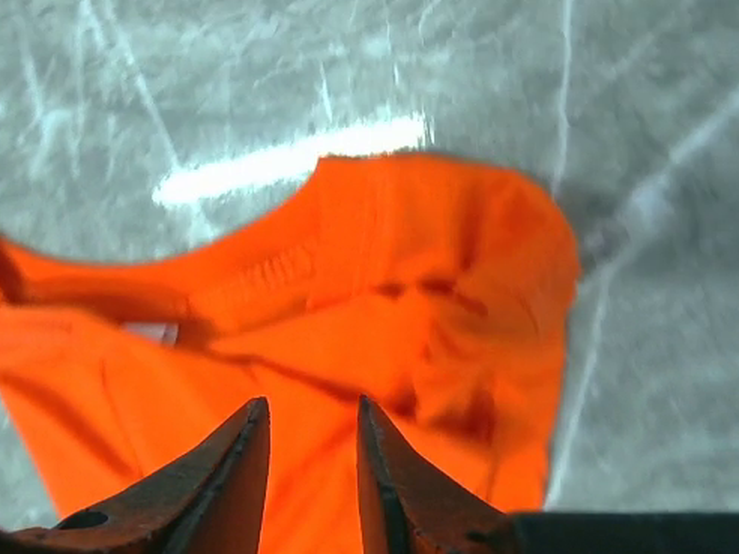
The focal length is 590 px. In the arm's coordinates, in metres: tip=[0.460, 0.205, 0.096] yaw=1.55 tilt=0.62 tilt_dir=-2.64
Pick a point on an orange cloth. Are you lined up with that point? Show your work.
Orange cloth: pixel (407, 283)
Spot straight below the gripper: (379, 337)
Offset right in the picture ≈ 0.009 m
Offset up in the picture ≈ 0.019 m
Picture right, in the arm's axes = (cos(yaw), sin(yaw)) = (cos(1.55), sin(1.55)) = (0.021, 1.000)
Picture up, in the arm's axes = (-sin(yaw), cos(yaw)) = (-1.000, 0.021)
Move = offset right × picture right + offset up × picture up = 0.009 × (0.021, 1.000) + 0.019 × (-1.000, 0.021) = (-0.019, 0.009) m
New position = tip + move = (0.460, 0.205) + (-0.019, 0.009) = (0.441, 0.214) m
Distance to move = √((-0.019)² + 0.009²) = 0.021 m
Lined up (within 0.02 m)? 0.021 ≥ 0.02, so no
